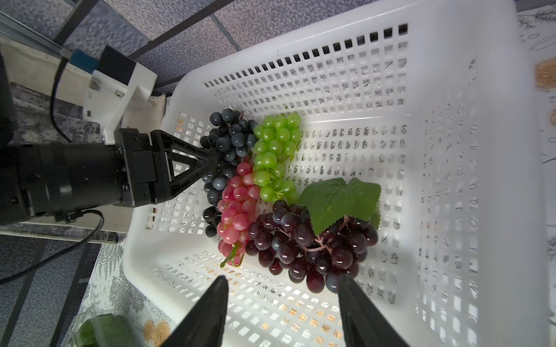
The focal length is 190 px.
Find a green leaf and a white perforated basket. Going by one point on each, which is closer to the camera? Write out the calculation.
Green leaf: at (339, 199), depth ≈ 16.8 cm
White perforated basket: at (451, 150), depth ≈ 13.9 cm
Compare the depths: 13.9 < 16.8
Closer: white perforated basket
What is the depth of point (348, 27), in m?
0.172
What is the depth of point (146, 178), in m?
0.176
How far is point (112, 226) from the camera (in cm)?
37.8
